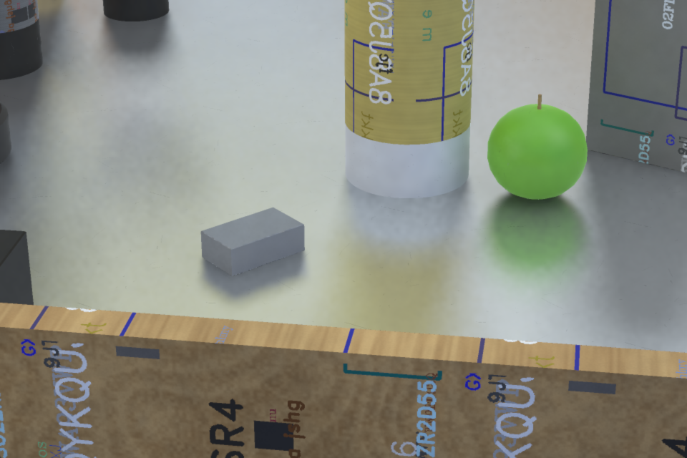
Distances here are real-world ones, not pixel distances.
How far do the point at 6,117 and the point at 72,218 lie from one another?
126 mm

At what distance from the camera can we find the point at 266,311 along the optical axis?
953mm

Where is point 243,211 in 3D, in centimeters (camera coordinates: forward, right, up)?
(108.0, -6.8, 1.2)

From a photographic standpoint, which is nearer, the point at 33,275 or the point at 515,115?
the point at 33,275

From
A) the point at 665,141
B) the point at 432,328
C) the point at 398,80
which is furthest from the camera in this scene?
the point at 665,141

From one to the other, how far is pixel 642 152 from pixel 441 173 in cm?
15.7

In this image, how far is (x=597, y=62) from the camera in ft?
3.740

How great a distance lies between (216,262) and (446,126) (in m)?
0.191

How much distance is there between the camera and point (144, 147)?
1.180m

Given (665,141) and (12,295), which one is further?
(665,141)

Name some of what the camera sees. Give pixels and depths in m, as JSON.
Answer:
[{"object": "block", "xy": [252, 241], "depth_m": 0.995}]

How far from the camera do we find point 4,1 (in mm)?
1284

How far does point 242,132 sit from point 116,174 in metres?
0.116

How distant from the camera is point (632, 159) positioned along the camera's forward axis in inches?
45.40

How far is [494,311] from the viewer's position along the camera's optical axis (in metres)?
0.952

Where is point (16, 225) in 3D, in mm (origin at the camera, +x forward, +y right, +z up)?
(1062, -218, 3)

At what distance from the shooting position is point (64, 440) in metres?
0.678

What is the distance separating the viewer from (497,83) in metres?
1.298
